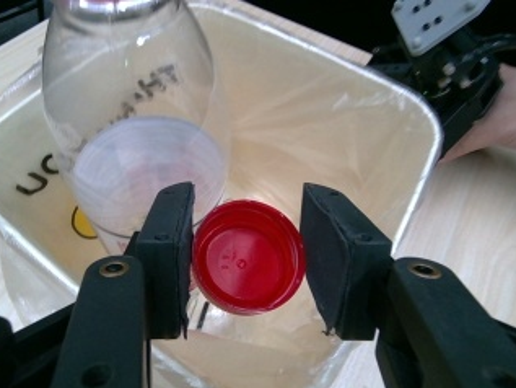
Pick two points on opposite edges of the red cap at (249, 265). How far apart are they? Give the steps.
Actual size ≈ 3.1 cm
Edges: (249, 201), (249, 313)
Size in the image = 313 - 201 = 112 px
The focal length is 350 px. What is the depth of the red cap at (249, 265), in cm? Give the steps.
Distance from the camera = focal length * actual size / size in the image = 350 * 3.1 / 112 = 9.7 cm
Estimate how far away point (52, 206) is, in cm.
19.3
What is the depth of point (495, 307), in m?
0.260
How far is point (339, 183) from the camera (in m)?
0.222
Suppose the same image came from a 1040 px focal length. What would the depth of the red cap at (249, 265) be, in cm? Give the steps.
Distance from the camera = focal length * actual size / size in the image = 1040 * 3.1 / 112 = 28.8 cm
